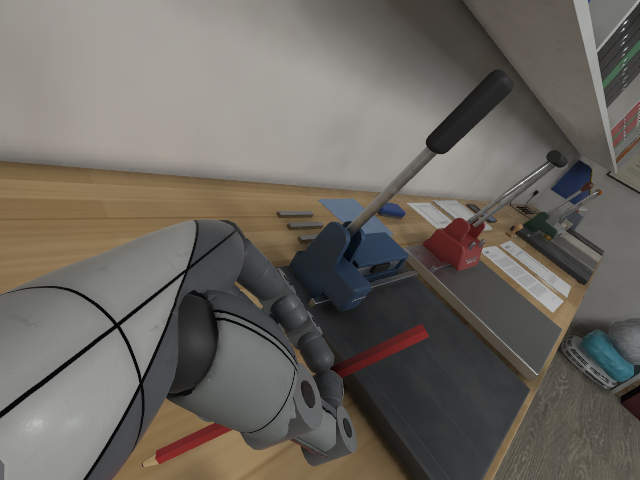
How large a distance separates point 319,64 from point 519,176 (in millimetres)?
1969

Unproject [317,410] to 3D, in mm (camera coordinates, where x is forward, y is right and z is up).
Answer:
(116, -1, -59)

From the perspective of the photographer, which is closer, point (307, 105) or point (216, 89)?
point (216, 89)

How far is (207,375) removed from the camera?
8.0 cm

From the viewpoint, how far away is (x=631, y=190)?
10.828ft

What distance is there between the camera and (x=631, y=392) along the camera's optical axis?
2791 millimetres

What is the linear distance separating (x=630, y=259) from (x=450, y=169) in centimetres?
322.6

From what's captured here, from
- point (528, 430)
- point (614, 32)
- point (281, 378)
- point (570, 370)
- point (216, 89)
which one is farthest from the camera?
point (570, 370)

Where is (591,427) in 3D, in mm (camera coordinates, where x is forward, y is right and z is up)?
(2276, 1848, -1276)

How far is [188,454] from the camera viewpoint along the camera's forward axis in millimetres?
298

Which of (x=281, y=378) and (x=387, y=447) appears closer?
(x=281, y=378)

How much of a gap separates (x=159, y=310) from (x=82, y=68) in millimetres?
531

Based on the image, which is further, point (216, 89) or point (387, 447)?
point (216, 89)

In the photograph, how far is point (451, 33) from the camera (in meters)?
0.839

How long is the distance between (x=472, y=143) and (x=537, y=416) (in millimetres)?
1809

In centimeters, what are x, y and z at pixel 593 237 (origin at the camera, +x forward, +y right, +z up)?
(351.8, 287.7, 2.6)

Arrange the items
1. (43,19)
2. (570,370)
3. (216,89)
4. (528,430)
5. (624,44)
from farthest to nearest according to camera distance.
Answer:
(570,370) > (528,430) > (624,44) > (216,89) > (43,19)

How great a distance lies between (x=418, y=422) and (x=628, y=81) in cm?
124.3

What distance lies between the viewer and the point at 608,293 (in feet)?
11.363

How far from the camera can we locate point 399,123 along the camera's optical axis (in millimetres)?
968

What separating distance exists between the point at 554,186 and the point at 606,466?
2129 millimetres

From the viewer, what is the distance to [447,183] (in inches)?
59.08

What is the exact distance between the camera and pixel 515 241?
1.586m
